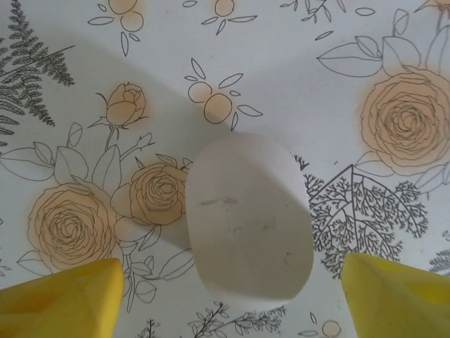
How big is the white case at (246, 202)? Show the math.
Actual size ≈ 5.9 cm
Endpoints: (238, 133), (260, 310)
Apparent size = √((260 - 238)² + (310 - 133)²) = 178 px
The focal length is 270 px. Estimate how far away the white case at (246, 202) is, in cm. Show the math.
Depth = focal length × actual size / apparent size = 270 × 5.9 / 178 = 8.9 cm
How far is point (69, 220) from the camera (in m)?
0.117
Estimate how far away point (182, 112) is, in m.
0.114
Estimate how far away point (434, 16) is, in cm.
10.9
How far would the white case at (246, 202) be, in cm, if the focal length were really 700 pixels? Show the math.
Depth = focal length × actual size / apparent size = 700 × 5.9 / 178 = 23.2 cm
